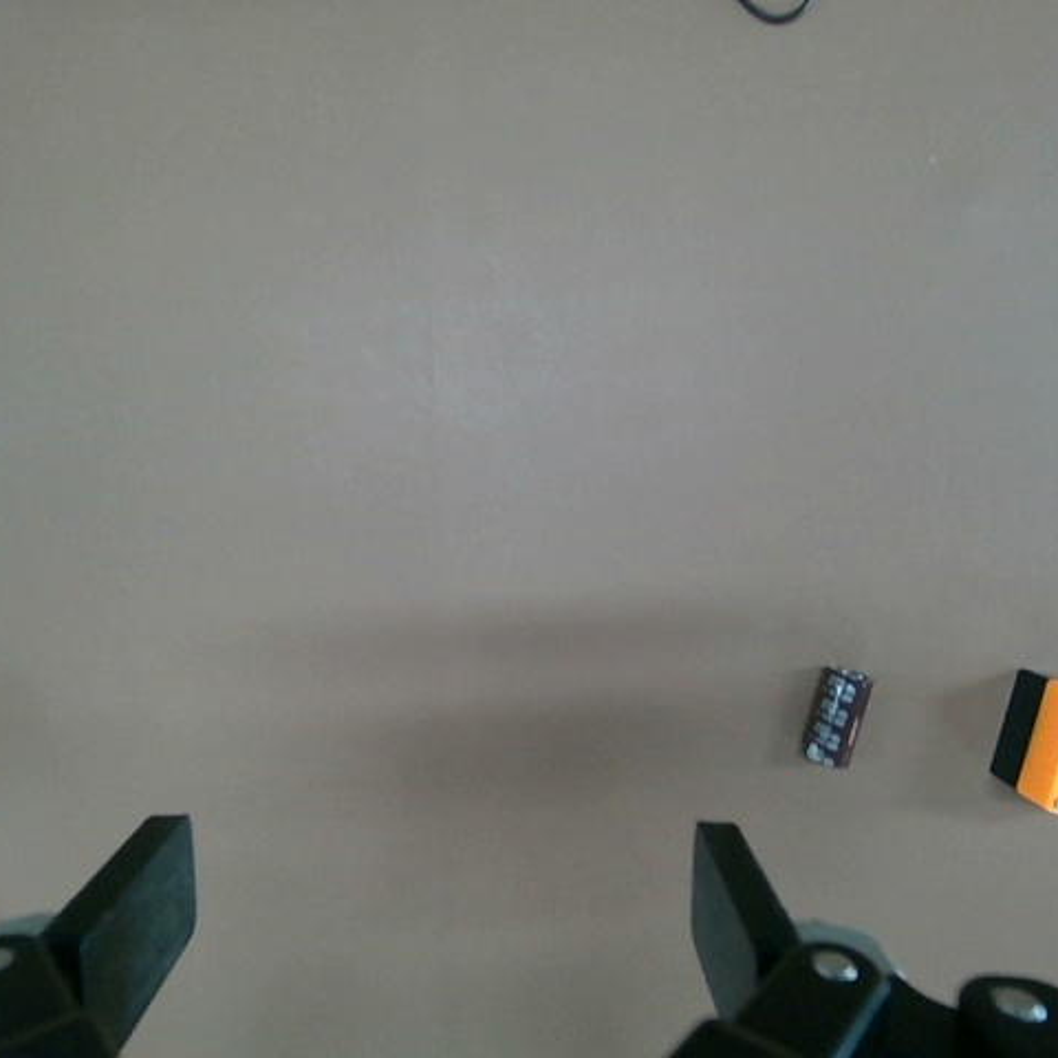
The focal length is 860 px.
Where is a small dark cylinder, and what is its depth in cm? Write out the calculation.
Pixel: (838, 715)
Opposite edges: (822, 763), (849, 670)
Apparent size = sqrt((849 - 822)**2 + (763 - 670)**2) = 97 px
Actual size ~ 6.3 cm
Depth = focal length * actual size / apparent size = 860 * 6.3 / 97 = 55.9 cm
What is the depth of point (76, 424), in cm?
56.0
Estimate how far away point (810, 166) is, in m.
0.55
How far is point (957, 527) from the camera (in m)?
0.57
